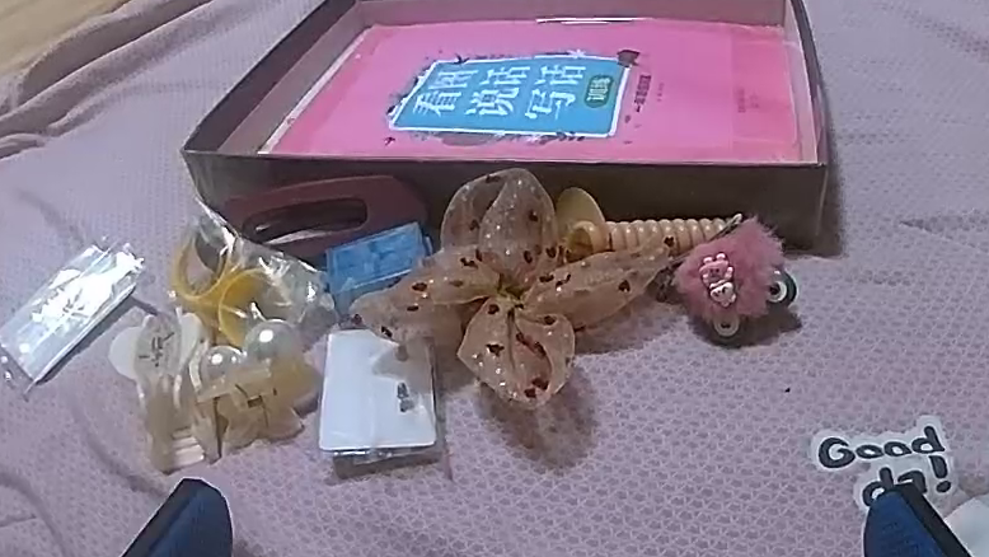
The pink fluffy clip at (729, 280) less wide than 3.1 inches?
yes
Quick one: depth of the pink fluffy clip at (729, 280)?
roughly 275 millimeters
